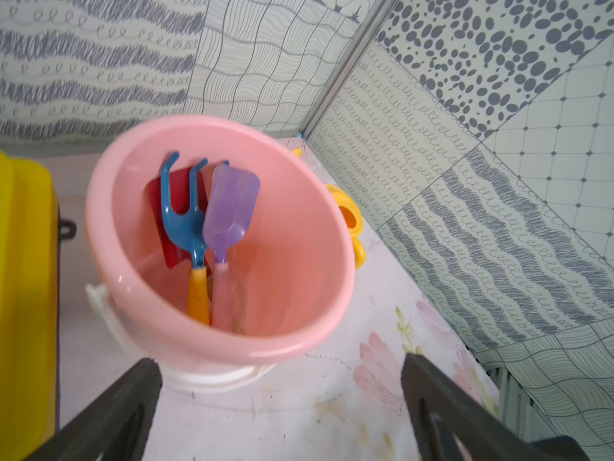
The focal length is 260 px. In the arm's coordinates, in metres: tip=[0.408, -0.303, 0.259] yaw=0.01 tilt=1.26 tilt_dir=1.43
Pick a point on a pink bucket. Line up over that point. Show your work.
Pink bucket: at (236, 347)
Going straight down, the gripper lands at: (177, 441)
Gap right in the picture ≈ -0.003 m
Gap up in the picture ≈ 0.025 m
Picture right, in the arm's axes = (cos(yaw), sin(yaw)) = (cos(0.01), sin(0.01)) = (1.000, 0.010)
Picture up, in the arm's axes = (-sin(yaw), cos(yaw)) = (-0.010, 1.000)
Move = gap right × picture right + gap up × picture up = -0.003 × (1.000, 0.010) + 0.025 × (-0.010, 1.000) = (-0.003, 0.025) m
Target = tip + move = (0.408, -0.303) + (-0.003, 0.025) = (0.405, -0.278) m
Length of the move = √((-0.003)² + 0.025²) = 0.025 m
Already lined up (within 0.02 m)? 0.025 ≥ 0.02, so no
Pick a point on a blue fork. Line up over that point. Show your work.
Blue fork: at (184, 219)
Going straight down, the gripper lands at: (177, 441)
Gap right in the picture ≈ -0.053 m (measured parallel to the ground, though from here the point appears right of the landing spot)
Gap up in the picture ≈ 0.152 m
Picture right, in the arm's axes = (cos(yaw), sin(yaw)) = (cos(0.01), sin(0.01)) = (1.000, 0.010)
Picture up, in the arm's axes = (-sin(yaw), cos(yaw)) = (-0.010, 1.000)
Move = gap right × picture right + gap up × picture up = -0.053 × (1.000, 0.010) + 0.152 × (-0.010, 1.000) = (-0.055, 0.151) m
Target = tip + move = (0.408, -0.303) + (-0.055, 0.151) = (0.353, -0.152) m
Length of the move = √((-0.055)² + 0.151²) = 0.161 m
Already lined up (within 0.02 m)? 0.161 ≥ 0.02, so no
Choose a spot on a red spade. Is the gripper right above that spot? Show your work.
Red spade: at (176, 188)
Going straight down, the gripper lands at: (177, 441)
Gap right in the picture ≈ -0.069 m
Gap up in the picture ≈ 0.173 m
Picture right, in the arm's axes = (cos(yaw), sin(yaw)) = (cos(0.01), sin(0.01)) = (1.000, 0.010)
Picture up, in the arm's axes = (-sin(yaw), cos(yaw)) = (-0.010, 1.000)
Move = gap right × picture right + gap up × picture up = -0.069 × (1.000, 0.010) + 0.173 × (-0.010, 1.000) = (-0.071, 0.172) m
Target = tip + move = (0.408, -0.303) + (-0.071, 0.172) = (0.337, -0.131) m
Length of the move = √((-0.071)² + 0.172²) = 0.186 m
Lined up (within 0.02 m)? 0.186 ≥ 0.02, so no
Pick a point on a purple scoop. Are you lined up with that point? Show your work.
Purple scoop: at (231, 199)
Going straight down, the gripper lands at: (177, 441)
Gap right in the picture ≈ -0.014 m (measured parallel to the ground, though from here the point appears right of the landing spot)
Gap up in the picture ≈ 0.181 m
Picture right, in the arm's axes = (cos(yaw), sin(yaw)) = (cos(0.01), sin(0.01)) = (1.000, 0.010)
Picture up, in the arm's axes = (-sin(yaw), cos(yaw)) = (-0.010, 1.000)
Move = gap right × picture right + gap up × picture up = -0.014 × (1.000, 0.010) + 0.181 × (-0.010, 1.000) = (-0.016, 0.181) m
Target = tip + move = (0.408, -0.303) + (-0.016, 0.181) = (0.392, -0.122) m
Length of the move = √((-0.016)² + 0.181²) = 0.182 m
Lined up (within 0.02 m)? 0.182 ≥ 0.02, so no
